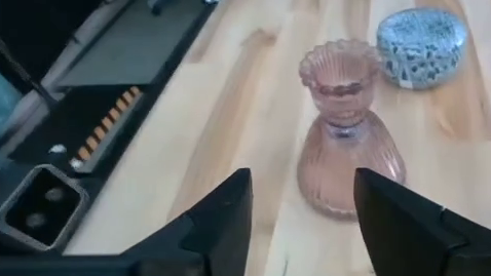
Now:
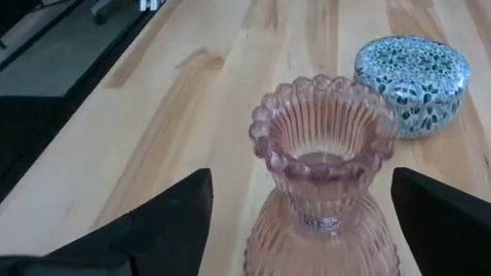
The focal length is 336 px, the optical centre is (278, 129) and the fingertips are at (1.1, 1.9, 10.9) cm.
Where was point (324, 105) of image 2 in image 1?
[343, 58]
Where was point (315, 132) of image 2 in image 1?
[339, 73]
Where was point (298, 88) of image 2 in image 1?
[327, 48]
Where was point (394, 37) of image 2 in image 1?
[412, 9]
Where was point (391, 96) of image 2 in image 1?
[402, 55]
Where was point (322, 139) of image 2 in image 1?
[343, 77]
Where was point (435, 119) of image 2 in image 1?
[437, 71]
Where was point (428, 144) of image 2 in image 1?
[436, 91]
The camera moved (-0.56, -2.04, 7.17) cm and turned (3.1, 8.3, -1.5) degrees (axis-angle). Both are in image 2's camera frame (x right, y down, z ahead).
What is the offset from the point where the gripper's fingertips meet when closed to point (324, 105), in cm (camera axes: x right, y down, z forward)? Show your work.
Same point in image 1: (343, 58)
Lens distortion: small
Corrected for the turn = (343, 58) rotated by (-3.1, -8.3, 1.5) degrees = (295, 79)
Disparity in x = 295 - 324 = -29 px
Pixels from centre = 295 - 278 = 17 px
Depth = (focal length * move right - pixels from centre * move ahead) / disparity = (336 * (-0.56) - 17 * 7.17) / (-29) = (-188.16 - 121.89) / (-29) = -310.05 / (-29) = 10.7 cm
Right of the camera = (x - centre x) * depth / focal length = (324 - 278) * 10.7 / 336 = 1.5 cm
Down from the camera = (y - centre y) * depth / focal length = (105 - 129) * 10.7 / 336 = -0.8 cm
Offset = (right, down, depth) - fingertips = (1.5, -0.8, 10.7) - (1.1, 1.9, 10.9) = (0.4, -2.7, -0.2) cm
Would closing now pinch that exact spot? no
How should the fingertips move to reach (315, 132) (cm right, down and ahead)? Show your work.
Same point in image 1: (339, 73)
Lens distortion: small
Corrected for the turn = (339, 73) rotated by (-3.1, -8.3, 1.5) degrees = (291, 93)
Disparity in y = 93 - 132 = -39 px
Pixels from centre = 93 - 129 = -36 px
Depth = (focal length * move down - pixels from centre * move ahead) / disparity = (336 * (-2.04) - (-36) * 7.17) / (-39) = (-685.44 - (-258.12)) / (-39) = -427.32 / (-39) = 11.0 cm
Right of the camera = (x - centre x) * depth / focal length = (315 - 278) * 11.0 / 336 = 1.2 cm
Down from the camera = (y - centre y) * depth / focal length = (132 - 129) * 11.0 / 336 = 0.1 cm
Offset = (right, down, depth) - fingertips = (1.2, 0.1, 11.0) - (1.1, 1.9, 10.9) = (0.1, -1.8, 0.1) cm
Would closing now pinch that exact spot? maybe
